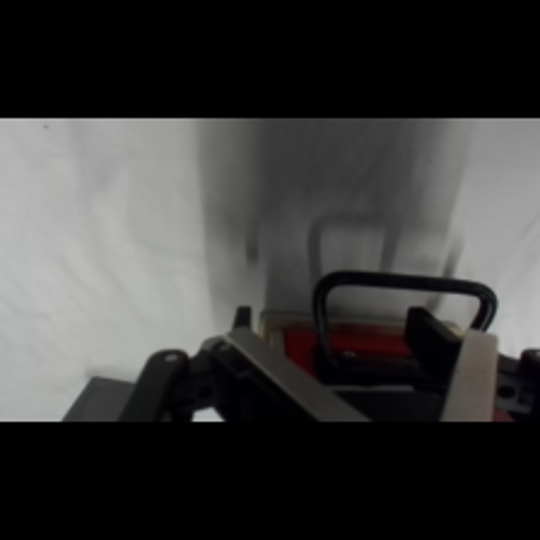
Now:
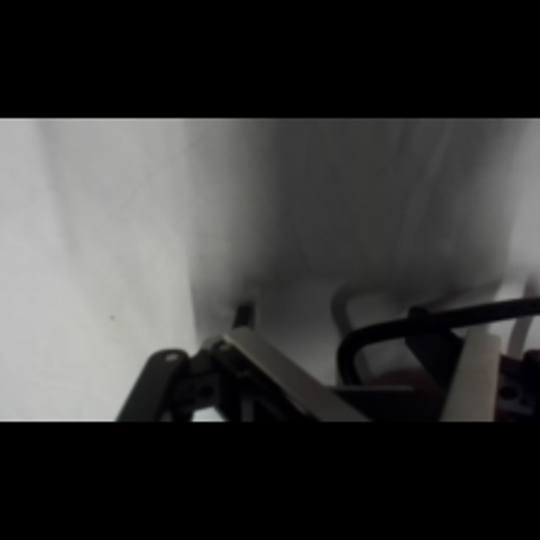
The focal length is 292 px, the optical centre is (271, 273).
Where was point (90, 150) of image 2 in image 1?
out of view
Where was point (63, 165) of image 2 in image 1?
out of view
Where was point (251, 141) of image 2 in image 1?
out of view
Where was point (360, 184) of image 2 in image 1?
out of view
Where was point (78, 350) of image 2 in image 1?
[12, 161]
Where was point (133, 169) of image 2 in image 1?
out of view
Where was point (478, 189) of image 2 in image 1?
out of view
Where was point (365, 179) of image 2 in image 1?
out of view
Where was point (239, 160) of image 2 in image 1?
out of view
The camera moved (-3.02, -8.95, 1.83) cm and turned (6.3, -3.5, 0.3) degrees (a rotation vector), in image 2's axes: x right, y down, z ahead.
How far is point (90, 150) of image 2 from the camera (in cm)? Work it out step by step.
In image 1: out of view, so can't triangulate
Depth by eye ≈ 13.1 cm
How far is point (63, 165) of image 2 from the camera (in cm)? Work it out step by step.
In image 1: out of view, so can't triangulate
Depth by eye ≈ 13.3 cm
